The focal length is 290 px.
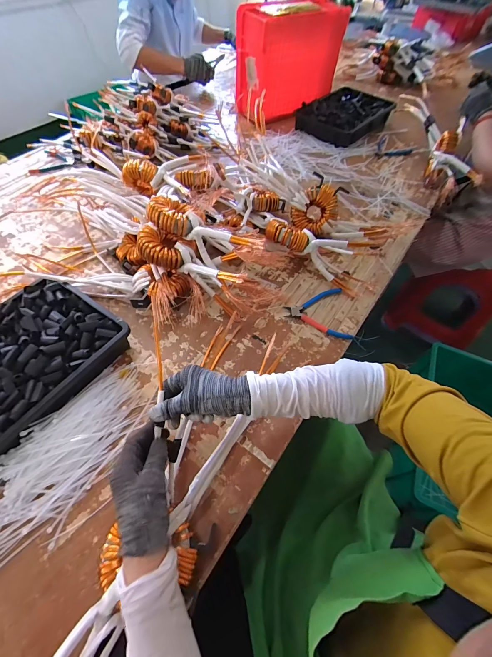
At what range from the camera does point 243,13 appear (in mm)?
907

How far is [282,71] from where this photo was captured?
999 millimetres

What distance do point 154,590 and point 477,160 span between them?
4.075ft

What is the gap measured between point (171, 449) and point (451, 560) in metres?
0.331

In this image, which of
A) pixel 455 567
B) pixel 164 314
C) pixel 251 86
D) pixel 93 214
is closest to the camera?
pixel 455 567

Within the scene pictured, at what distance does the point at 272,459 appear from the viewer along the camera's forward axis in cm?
45.8

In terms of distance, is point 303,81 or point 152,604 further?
point 303,81

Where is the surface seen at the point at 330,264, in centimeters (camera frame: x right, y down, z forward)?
(20.2, -15.2, 68.4)

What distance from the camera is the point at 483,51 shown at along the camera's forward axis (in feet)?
4.880

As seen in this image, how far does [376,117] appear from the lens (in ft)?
3.375

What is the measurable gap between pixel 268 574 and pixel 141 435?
1.170 feet

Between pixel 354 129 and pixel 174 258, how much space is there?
0.835 m

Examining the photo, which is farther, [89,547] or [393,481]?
[393,481]

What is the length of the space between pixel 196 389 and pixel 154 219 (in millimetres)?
372

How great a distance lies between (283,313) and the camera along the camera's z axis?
2.025 ft

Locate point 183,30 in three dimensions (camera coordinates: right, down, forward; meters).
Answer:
(-0.288, -1.368, 1.316)

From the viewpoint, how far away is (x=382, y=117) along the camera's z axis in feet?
3.480

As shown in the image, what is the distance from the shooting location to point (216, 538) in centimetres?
40.1

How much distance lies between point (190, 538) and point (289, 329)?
0.388 metres

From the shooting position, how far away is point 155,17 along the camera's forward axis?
3.719 ft

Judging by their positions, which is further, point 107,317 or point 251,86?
point 251,86

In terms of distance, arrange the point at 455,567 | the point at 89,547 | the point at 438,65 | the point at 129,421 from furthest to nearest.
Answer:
the point at 438,65 > the point at 129,421 > the point at 89,547 > the point at 455,567

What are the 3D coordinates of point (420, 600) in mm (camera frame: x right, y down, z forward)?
(155, 240, 254)
